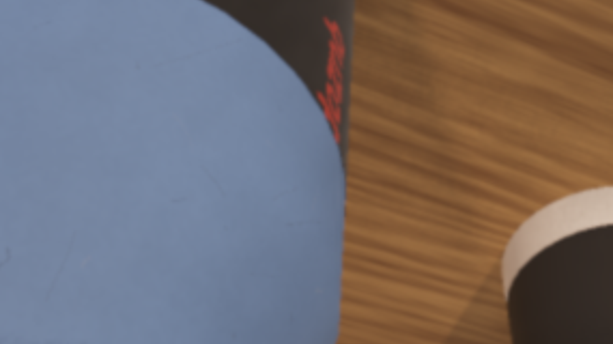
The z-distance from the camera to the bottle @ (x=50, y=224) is 7 centimeters.
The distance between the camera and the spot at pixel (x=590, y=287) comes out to 22 centimeters.
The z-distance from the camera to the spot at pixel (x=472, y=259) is 27 centimeters.
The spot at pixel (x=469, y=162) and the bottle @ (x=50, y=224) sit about 19 centimeters from each other.
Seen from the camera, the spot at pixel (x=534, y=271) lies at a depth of 24 centimeters.
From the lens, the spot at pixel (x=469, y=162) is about 24 centimeters away.
